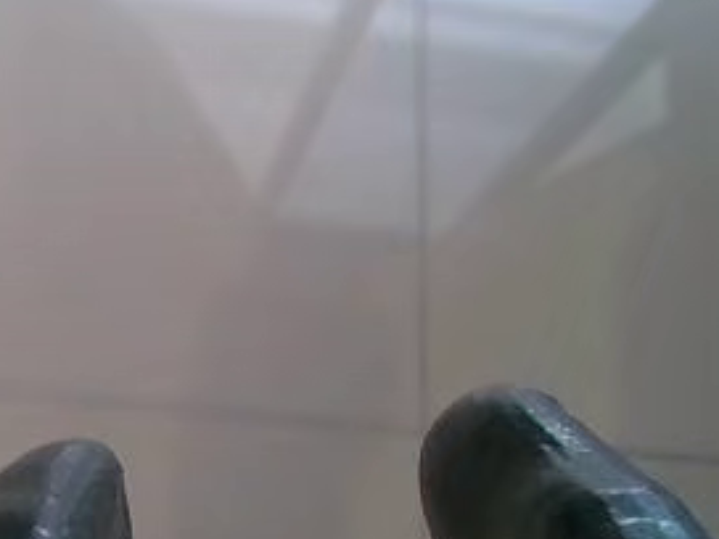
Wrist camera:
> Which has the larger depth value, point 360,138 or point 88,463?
Point 360,138.
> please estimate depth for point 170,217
About 0.824 m.
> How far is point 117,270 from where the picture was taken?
About 0.806 m.
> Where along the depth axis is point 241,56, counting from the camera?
About 0.857 m.
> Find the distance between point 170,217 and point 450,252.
About 0.222 m.
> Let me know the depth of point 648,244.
About 0.927 m.
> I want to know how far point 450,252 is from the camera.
About 0.873 m.
